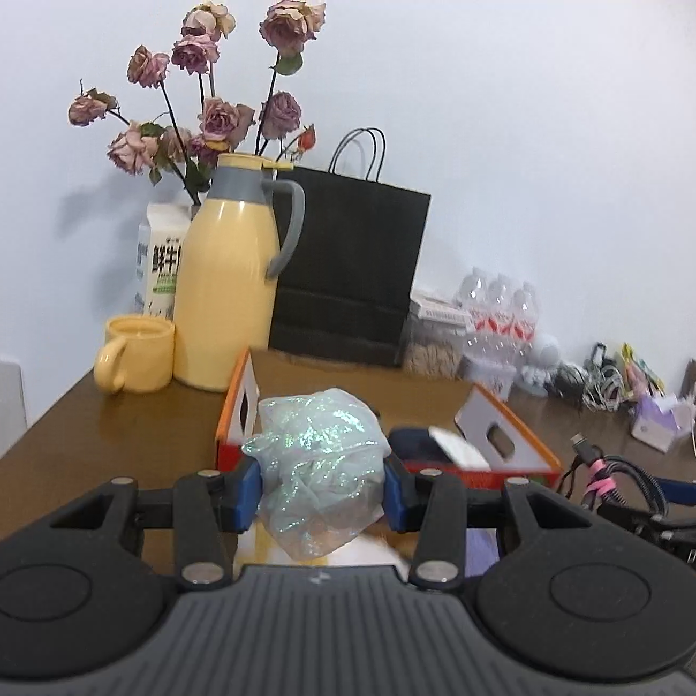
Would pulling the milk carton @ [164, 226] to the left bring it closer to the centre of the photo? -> No
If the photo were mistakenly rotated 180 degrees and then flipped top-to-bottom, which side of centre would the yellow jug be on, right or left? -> Right
